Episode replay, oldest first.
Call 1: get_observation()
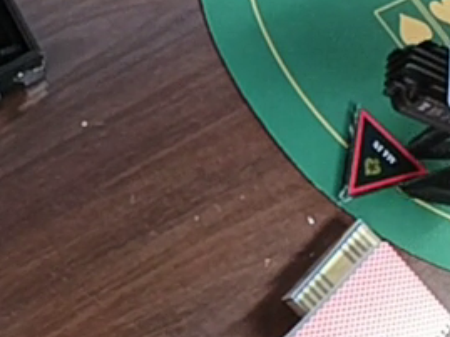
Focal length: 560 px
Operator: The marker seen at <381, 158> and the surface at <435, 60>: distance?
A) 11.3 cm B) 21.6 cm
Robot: A
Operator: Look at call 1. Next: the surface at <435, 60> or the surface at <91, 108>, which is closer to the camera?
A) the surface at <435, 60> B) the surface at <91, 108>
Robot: A
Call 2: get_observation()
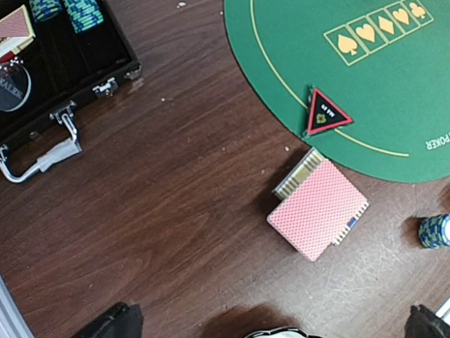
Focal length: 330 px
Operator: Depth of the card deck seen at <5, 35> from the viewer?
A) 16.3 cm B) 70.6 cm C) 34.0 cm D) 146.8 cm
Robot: C
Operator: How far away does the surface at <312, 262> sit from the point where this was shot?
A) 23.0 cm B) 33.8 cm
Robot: B
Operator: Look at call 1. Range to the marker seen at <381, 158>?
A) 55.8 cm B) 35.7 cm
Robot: B
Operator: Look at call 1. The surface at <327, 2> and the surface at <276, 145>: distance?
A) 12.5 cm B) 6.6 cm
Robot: A
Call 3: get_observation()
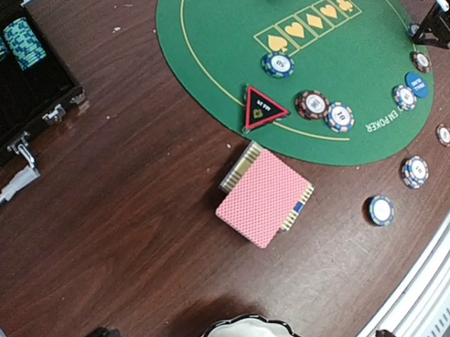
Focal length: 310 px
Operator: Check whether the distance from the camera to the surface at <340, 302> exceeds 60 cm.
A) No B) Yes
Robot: A
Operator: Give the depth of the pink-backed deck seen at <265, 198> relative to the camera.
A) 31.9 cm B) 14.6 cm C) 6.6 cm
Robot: A
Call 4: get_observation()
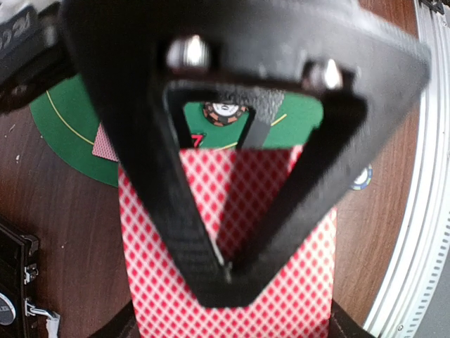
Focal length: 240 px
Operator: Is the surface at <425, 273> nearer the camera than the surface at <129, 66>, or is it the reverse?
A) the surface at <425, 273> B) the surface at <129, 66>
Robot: B
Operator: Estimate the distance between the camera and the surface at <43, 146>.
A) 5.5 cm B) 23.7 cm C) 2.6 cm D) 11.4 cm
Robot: B
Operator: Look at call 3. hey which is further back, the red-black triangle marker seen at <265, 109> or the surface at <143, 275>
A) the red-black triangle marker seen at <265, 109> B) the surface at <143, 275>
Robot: A
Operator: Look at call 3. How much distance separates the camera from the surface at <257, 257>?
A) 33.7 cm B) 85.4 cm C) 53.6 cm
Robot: A
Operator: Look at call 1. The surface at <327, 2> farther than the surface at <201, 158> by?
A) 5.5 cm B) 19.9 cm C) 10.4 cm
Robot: A
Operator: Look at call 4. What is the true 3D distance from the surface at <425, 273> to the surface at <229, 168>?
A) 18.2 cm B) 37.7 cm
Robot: B
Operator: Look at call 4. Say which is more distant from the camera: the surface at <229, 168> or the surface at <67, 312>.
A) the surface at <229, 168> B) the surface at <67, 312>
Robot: B
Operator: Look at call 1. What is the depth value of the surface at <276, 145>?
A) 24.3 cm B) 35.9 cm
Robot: B
